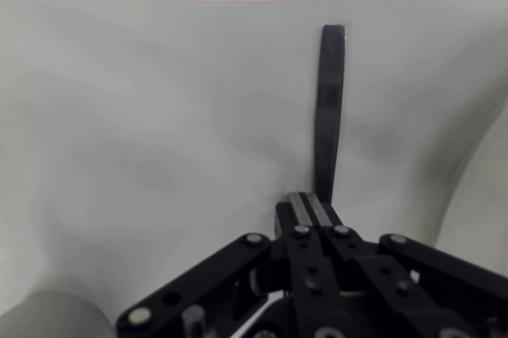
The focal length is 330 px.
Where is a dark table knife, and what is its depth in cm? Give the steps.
Pixel: (330, 96)
Edges: (314, 113), (340, 115)
Apparent span = √((340 − 314)² + (115 − 113)²) = 26 px
Actual span ≈ 1.2 cm
Distance = focal length × actual span / apparent span = 330 × 1.2 / 26 = 15.2 cm
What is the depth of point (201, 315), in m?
0.086
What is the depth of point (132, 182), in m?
0.168
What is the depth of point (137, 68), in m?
0.155
